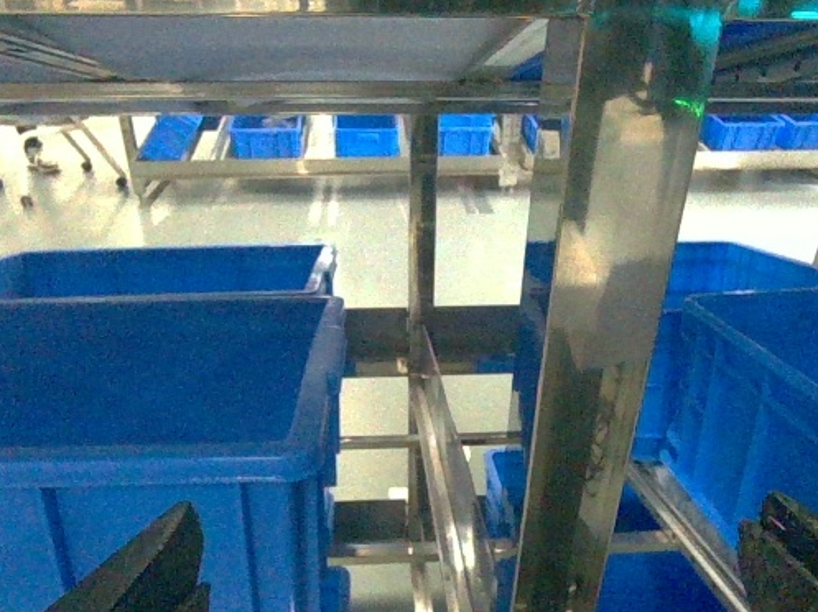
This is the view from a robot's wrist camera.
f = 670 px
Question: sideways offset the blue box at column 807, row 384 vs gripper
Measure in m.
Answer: Right 0.241 m

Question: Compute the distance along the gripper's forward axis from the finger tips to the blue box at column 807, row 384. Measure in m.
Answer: 0.286 m

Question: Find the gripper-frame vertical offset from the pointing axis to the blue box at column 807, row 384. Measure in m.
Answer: Down 0.162 m

